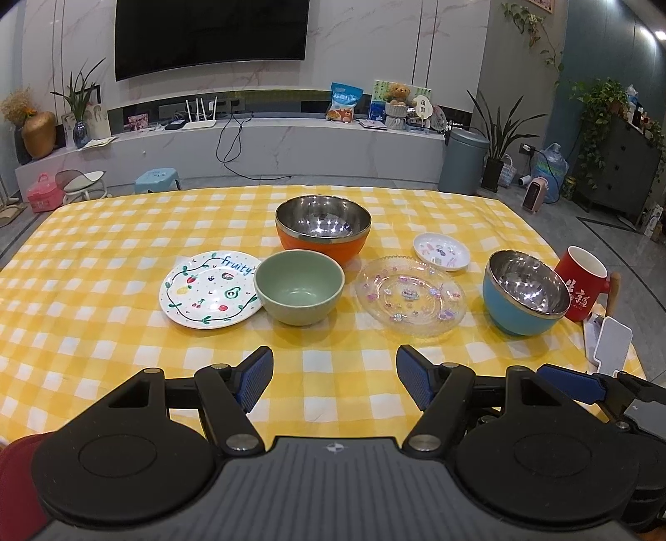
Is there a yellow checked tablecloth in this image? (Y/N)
Y
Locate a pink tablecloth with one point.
The camera can't see the pink tablecloth from here.
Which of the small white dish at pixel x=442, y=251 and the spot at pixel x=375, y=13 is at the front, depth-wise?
the small white dish at pixel x=442, y=251
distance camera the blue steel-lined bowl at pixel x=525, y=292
approximately 366 mm
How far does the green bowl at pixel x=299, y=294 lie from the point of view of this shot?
approximately 374 mm
